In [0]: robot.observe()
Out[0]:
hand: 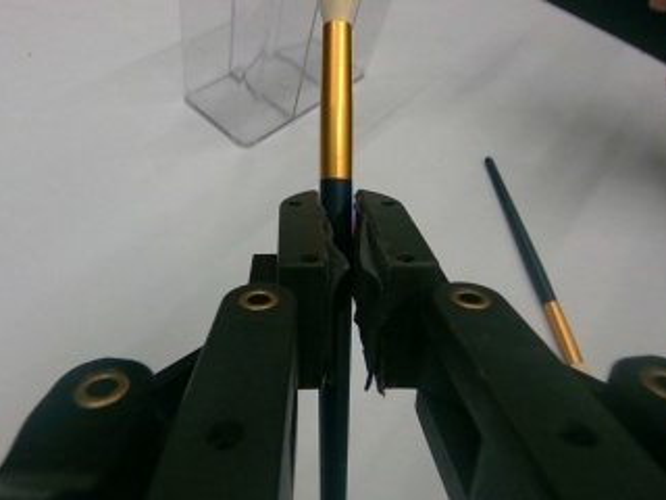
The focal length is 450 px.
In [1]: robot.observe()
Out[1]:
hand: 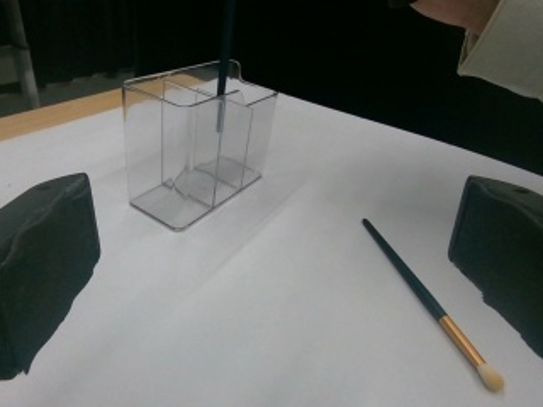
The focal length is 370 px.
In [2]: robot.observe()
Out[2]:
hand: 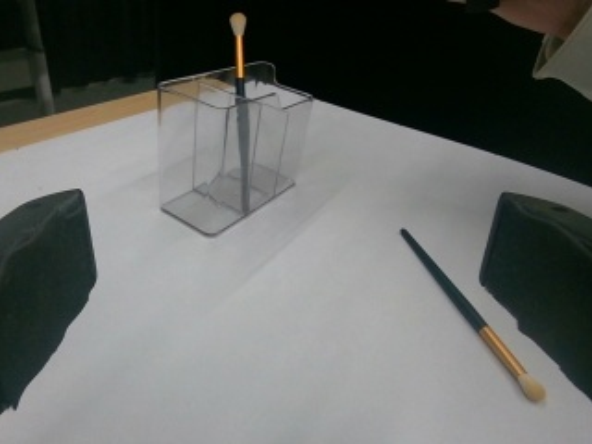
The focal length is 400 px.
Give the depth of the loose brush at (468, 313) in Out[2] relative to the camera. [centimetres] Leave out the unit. 27.7
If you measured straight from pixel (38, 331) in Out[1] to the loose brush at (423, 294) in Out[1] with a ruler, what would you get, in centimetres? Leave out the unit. 25.4
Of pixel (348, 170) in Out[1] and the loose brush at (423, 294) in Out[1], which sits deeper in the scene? pixel (348, 170) in Out[1]
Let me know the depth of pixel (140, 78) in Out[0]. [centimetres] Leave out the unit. 28.6
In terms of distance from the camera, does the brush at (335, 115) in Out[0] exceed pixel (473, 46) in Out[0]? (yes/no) No.
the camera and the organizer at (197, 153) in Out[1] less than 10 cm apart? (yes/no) No.
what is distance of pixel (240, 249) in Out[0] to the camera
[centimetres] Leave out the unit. 23.3
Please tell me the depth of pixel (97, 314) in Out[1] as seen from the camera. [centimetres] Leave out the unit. 21.1
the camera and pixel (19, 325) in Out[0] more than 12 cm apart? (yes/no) Yes.
